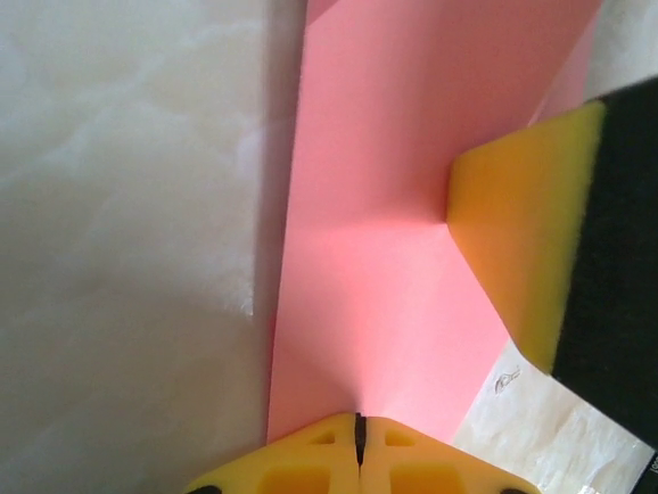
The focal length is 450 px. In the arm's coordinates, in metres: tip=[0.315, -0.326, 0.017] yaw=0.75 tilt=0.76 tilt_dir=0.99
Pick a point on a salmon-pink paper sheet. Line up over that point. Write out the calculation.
Salmon-pink paper sheet: pixel (391, 330)
Going straight down, the gripper lands at: (350, 433)
Offset right in the image ~ 0.010 m
Offset up in the image ~ 0.022 m
Image right, in the arm's axes = (cos(yaw), sin(yaw)) = (cos(0.75), sin(0.75)) = (0.732, 0.682)
Image up, in the arm's axes = (-sin(yaw), cos(yaw)) = (-0.682, 0.732)
Move = offset right * image right + offset up * image up = 0.010 * (0.732, 0.682) + 0.022 * (-0.682, 0.732) = (-0.008, 0.023) m
New position = tip + move = (0.315, -0.326) + (-0.008, 0.023) = (0.307, -0.303) m
Length of the move = sqrt((-0.008)**2 + 0.023**2) = 0.024 m
Lined up before moving (within 0.02 m)? 0.024 >= 0.02, so no
